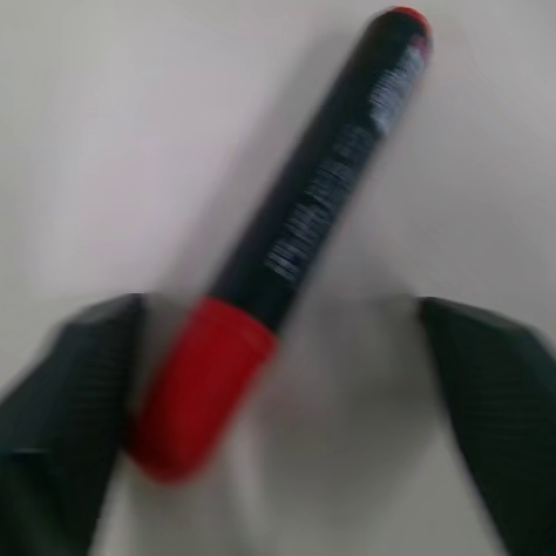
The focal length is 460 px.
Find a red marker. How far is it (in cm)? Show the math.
Location: (226, 341)
Opposite edges: (251, 224), (312, 261)
Size in the image = sqrt((312 - 251)**2 + (261 - 224)**2) = 71 px
Real size ~ 1.4 cm
Depth = focal length * real size / size in the image = 460 * 1.4 / 71 = 9.1 cm
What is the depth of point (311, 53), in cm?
12.2
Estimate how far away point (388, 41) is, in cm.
10.5
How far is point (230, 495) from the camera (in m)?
0.092
